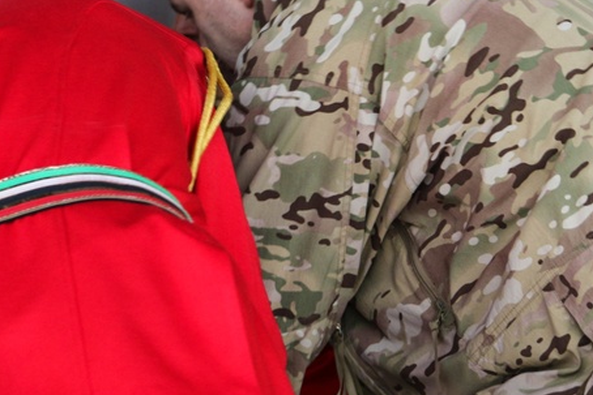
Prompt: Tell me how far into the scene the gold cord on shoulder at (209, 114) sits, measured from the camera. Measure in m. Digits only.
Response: 2.43

